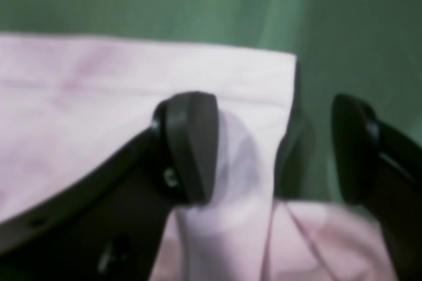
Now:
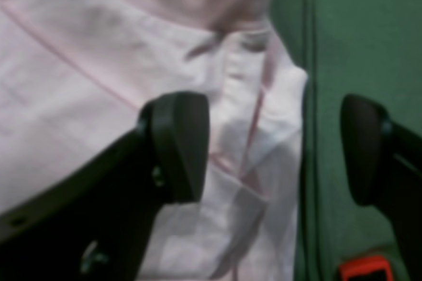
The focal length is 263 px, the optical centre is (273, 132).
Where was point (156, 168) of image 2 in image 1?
on the gripper
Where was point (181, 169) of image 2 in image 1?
on the gripper
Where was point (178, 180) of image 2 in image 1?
on the gripper
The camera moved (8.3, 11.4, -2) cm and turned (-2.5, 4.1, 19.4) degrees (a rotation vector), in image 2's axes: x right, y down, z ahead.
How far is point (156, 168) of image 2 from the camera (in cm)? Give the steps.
In image 1: it moves with the camera, so can't triangulate
Depth by eye ≈ 7.8 cm
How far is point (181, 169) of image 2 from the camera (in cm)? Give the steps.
In image 1: it moves with the camera, so can't triangulate
Depth by eye ≈ 7.8 cm
